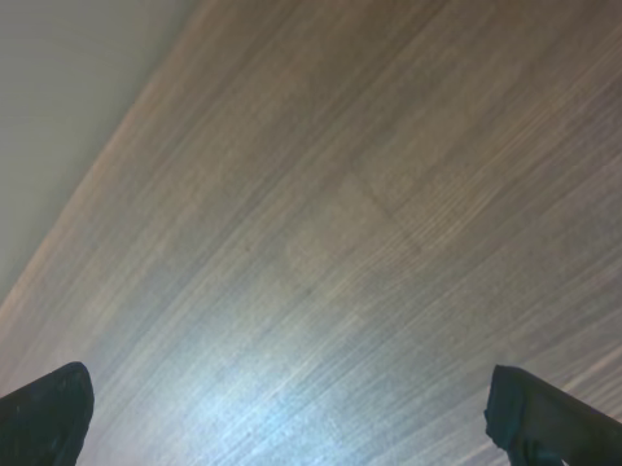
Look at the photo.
How far does the camera sit from pixel 353,223, in inches?
=> About 14.2 inches
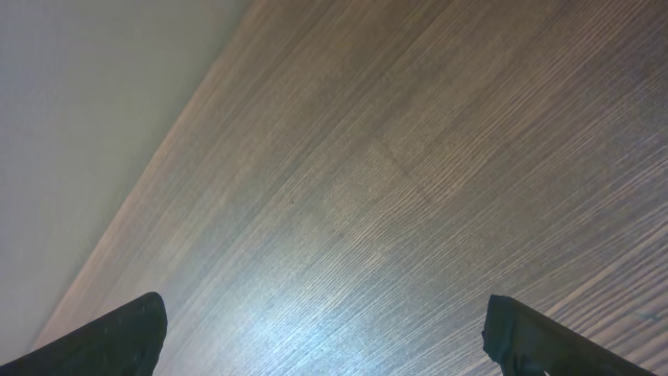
How far does the camera sit from pixel 249,236, in inches?
=> About 17.3 inches
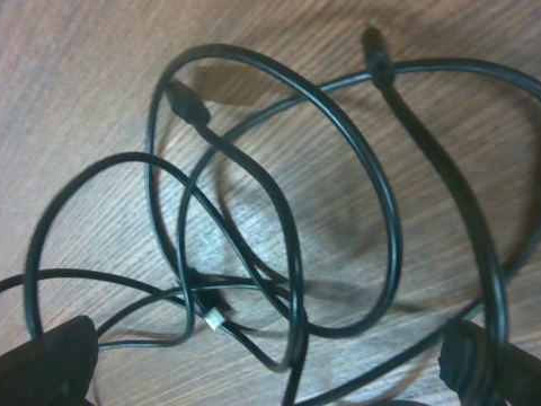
How far does the camera sit from pixel 201,197, in inches?
=> About 6.0 inches
